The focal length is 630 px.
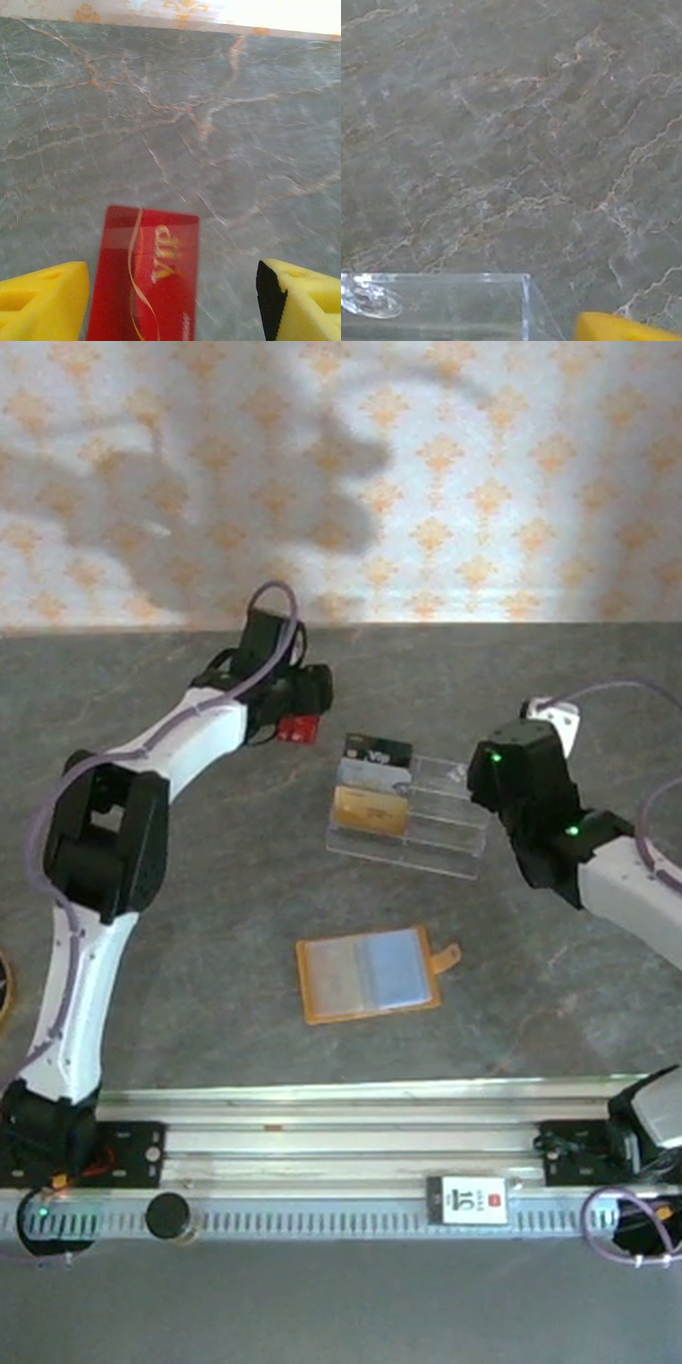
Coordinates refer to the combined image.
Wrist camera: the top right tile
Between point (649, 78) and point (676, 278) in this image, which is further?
point (649, 78)

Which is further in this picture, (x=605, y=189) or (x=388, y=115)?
(x=388, y=115)

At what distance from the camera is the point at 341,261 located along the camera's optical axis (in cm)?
28.8

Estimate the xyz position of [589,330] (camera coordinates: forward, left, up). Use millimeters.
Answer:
(88, -10, -21)

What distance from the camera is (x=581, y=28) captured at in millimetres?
320

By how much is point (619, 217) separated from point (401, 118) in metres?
0.117

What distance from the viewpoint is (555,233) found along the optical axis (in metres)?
0.277

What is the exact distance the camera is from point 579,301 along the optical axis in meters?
0.263

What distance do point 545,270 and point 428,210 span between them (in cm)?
6.0

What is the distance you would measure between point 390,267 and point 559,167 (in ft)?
0.289

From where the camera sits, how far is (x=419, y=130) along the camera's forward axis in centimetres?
31.1

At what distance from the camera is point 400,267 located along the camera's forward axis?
0.926ft

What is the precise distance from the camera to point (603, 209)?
27.8cm

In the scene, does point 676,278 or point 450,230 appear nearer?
point 676,278

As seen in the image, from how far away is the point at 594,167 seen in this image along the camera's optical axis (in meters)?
0.287

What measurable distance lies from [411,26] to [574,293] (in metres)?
0.169

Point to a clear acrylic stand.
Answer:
(414, 314)

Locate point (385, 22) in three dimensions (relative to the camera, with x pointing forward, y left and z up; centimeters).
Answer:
(34.5, 7.1, 8.3)
